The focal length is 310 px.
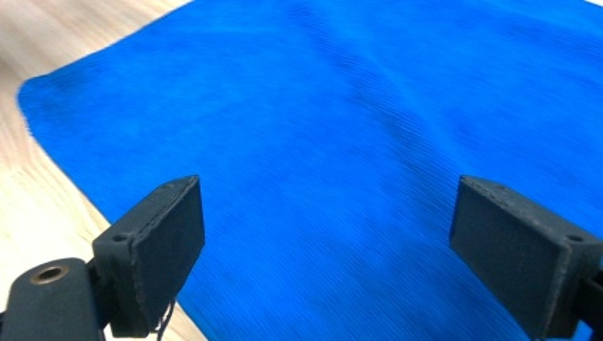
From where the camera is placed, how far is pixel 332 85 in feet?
0.583

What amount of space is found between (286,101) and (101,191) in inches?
4.18

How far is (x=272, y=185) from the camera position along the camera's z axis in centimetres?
14.8

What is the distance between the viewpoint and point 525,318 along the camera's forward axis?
68mm

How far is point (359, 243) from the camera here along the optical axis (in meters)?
0.130

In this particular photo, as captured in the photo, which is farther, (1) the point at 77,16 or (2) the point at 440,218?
(1) the point at 77,16

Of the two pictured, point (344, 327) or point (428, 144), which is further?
point (428, 144)

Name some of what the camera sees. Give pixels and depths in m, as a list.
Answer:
- cloth (342, 107): 0.169 m

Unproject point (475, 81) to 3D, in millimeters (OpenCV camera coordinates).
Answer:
(98, -49, 172)

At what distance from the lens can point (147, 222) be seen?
69mm

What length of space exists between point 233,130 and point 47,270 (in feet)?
0.378

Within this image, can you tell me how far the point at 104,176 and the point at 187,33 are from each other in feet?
0.387

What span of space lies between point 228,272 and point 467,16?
0.213m

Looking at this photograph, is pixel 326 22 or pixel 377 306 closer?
pixel 377 306

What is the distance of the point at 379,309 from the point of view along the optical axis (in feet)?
0.383

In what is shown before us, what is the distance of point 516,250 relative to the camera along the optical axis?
70 mm

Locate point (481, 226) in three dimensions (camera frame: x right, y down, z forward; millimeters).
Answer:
(48, 15, 82)

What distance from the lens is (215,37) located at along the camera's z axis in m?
0.211
